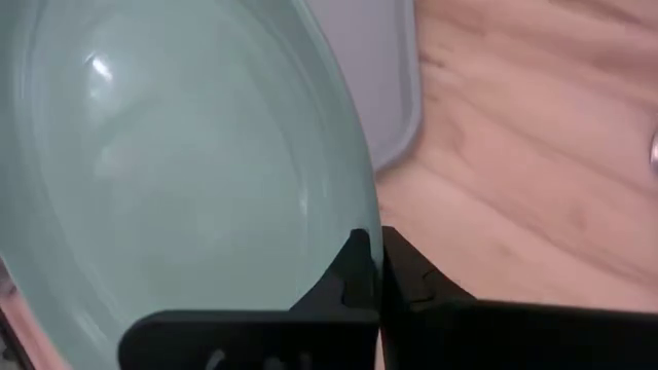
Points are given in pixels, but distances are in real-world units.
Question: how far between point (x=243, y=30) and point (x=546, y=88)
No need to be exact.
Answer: 0.29 m

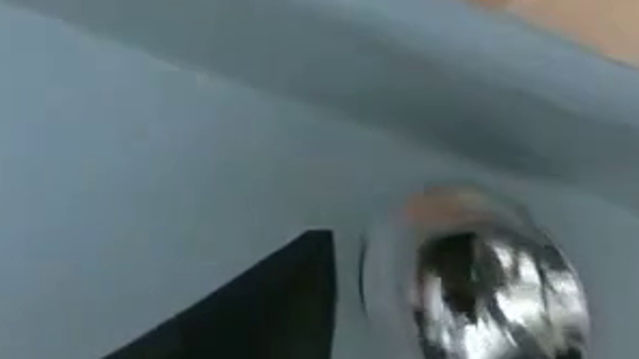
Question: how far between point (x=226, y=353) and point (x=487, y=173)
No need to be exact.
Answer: 0.07 m

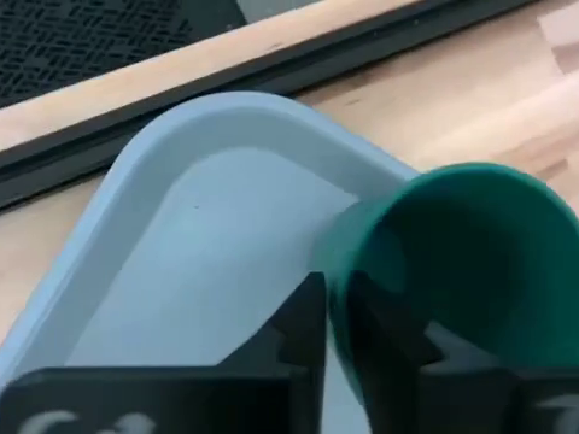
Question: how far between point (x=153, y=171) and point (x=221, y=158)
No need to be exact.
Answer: 0.03 m

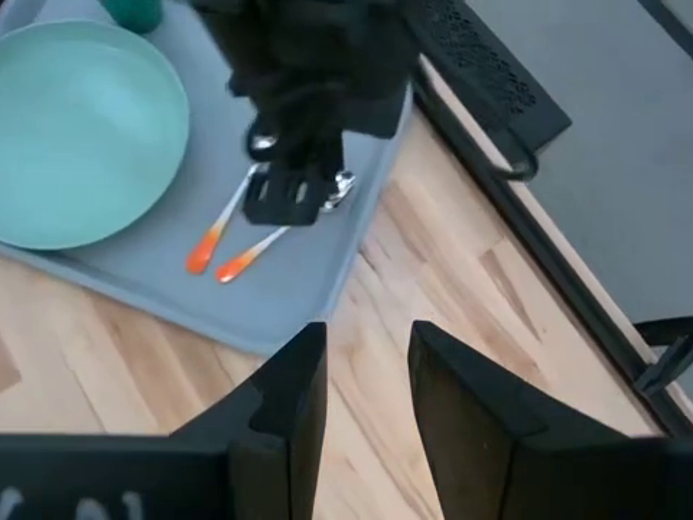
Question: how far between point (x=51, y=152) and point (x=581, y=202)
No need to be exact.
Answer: 1.46 m

